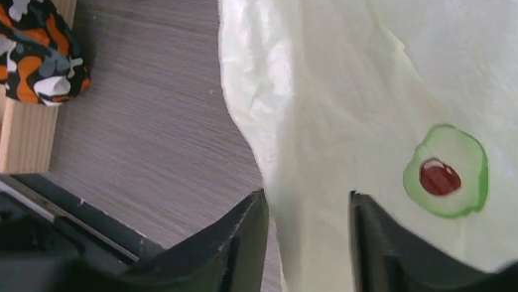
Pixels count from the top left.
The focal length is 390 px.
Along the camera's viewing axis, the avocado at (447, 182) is 29.3 centimetres out.
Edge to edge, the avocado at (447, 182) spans 6.0 centimetres.
